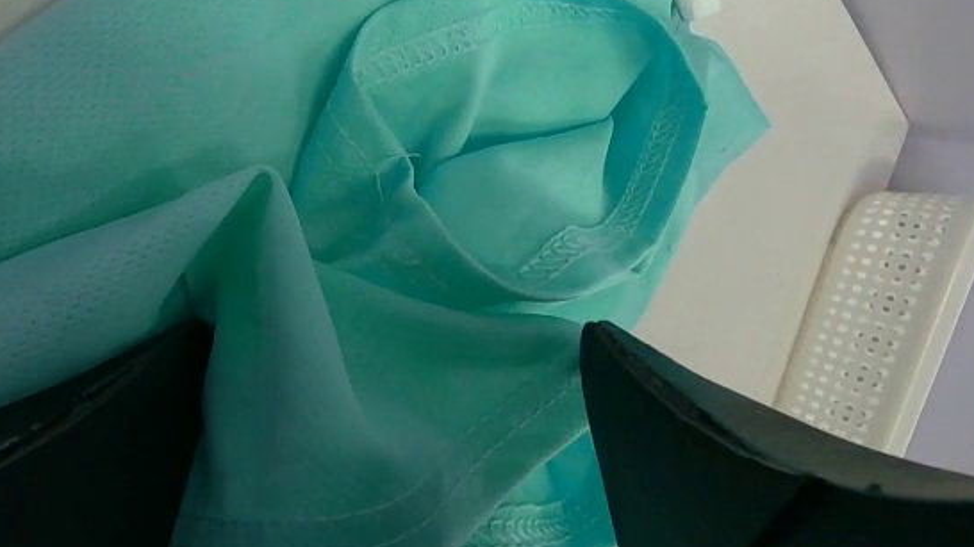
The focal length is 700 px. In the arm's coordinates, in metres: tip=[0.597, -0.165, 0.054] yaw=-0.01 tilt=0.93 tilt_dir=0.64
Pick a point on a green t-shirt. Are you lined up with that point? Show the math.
Green t-shirt: at (477, 31)
Going straight down, the gripper lands at: (395, 332)
Error right in the image: about 0.030 m
Error up in the image: about 0.059 m
Image right, in the arm's axes = (cos(yaw), sin(yaw)) = (cos(-0.01), sin(-0.01)) = (1.000, -0.010)
Image up, in the arm's axes = (-sin(yaw), cos(yaw)) = (0.010, 1.000)
Move = error right * image right + error up * image up = 0.030 * (1.000, -0.010) + 0.059 * (0.010, 1.000) = (0.031, 0.059) m
Target = tip + move = (0.597, -0.165) + (0.031, 0.059) = (0.628, -0.106) m
Distance to move = sqrt(0.031^2 + 0.059^2) = 0.067 m
Lined up (within 0.02 m)? 0.067 >= 0.02, so no
